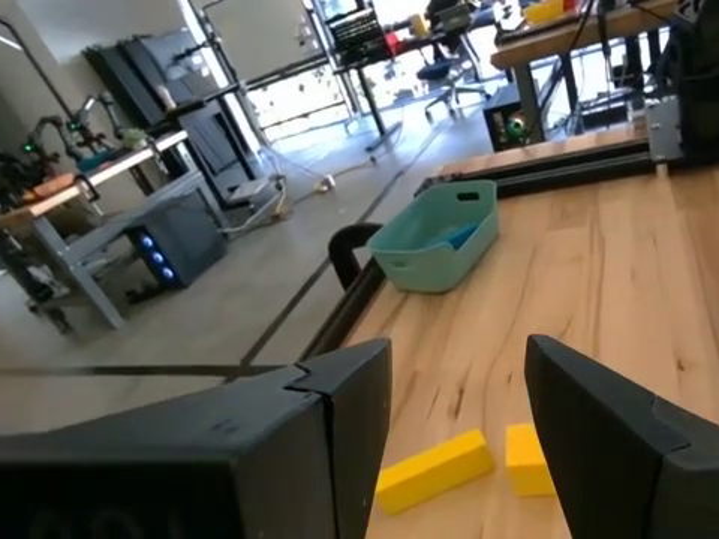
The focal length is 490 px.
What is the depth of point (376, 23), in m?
3.895
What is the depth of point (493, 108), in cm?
254.6
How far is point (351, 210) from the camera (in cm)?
336.1
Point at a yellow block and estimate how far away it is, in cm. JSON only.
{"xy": [453, 463], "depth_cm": 30.0}
